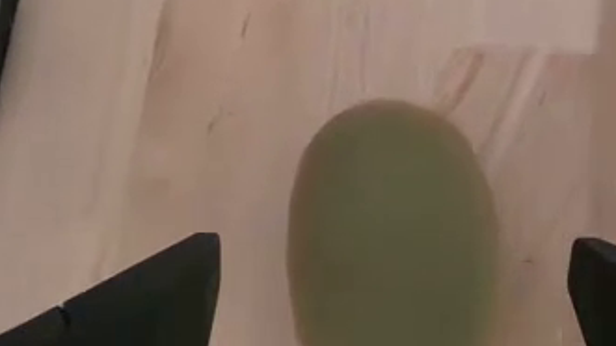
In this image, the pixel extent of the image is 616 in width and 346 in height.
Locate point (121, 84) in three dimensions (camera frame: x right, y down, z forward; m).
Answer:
(-0.061, -0.029, 0.203)

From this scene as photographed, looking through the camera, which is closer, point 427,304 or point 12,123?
point 427,304

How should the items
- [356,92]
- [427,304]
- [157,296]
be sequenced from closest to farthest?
[157,296] < [427,304] < [356,92]

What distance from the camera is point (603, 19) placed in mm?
168

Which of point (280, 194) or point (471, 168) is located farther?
point (280, 194)

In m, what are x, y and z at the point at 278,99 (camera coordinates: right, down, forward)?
(-0.009, -0.023, 0.189)

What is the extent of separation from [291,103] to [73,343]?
0.425 ft

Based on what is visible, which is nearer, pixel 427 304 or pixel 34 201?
pixel 427 304

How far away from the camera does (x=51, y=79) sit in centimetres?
21.1

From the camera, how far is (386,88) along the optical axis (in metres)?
0.181

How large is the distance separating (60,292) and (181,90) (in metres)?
0.074

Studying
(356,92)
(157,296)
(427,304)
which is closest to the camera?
(157,296)

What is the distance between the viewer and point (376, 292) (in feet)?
0.415

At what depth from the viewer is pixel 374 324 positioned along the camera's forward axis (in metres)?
0.126

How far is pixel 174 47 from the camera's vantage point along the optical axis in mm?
201

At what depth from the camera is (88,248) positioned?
7.72 inches

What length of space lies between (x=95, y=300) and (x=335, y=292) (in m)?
0.062

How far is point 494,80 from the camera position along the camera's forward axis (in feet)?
0.567

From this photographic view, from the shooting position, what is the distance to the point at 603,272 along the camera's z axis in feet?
0.313

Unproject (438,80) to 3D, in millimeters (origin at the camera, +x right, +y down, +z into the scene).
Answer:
(39, -27, 177)

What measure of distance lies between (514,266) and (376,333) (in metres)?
0.057

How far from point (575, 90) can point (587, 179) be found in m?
0.026

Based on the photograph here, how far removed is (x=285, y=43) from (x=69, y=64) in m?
0.076
